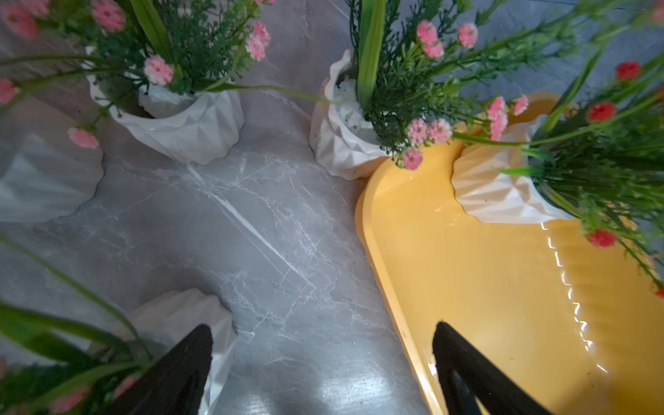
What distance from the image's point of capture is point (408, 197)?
26.7 centimetres

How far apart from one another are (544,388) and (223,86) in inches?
16.85

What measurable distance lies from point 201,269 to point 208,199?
0.062m

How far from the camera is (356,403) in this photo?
239mm

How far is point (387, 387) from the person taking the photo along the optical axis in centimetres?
24.6

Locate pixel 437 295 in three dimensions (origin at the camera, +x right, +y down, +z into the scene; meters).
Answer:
(0.114, 0.089, 0.265)

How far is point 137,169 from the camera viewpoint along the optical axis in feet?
0.700

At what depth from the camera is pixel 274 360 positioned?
8.89 inches

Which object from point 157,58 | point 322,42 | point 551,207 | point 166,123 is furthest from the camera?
point 322,42

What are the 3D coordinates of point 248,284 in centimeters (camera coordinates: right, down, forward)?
(-8.1, 6.9, 22.6)

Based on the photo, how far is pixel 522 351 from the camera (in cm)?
28.1

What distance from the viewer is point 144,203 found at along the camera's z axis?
213 millimetres

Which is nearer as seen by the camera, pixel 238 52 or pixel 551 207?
pixel 238 52

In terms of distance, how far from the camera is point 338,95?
177 mm

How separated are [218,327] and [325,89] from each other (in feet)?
0.622

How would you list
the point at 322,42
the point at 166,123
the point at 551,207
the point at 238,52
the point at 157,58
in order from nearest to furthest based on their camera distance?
the point at 157,58, the point at 238,52, the point at 166,123, the point at 551,207, the point at 322,42

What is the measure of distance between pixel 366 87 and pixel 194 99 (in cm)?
11.7

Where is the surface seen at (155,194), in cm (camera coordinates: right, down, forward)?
(-16.5, -1.1, 21.5)

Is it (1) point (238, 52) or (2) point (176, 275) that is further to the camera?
(2) point (176, 275)

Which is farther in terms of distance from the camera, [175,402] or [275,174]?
[275,174]

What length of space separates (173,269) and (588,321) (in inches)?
18.41

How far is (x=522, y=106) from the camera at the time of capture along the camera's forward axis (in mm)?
136

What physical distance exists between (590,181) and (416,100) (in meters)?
0.133
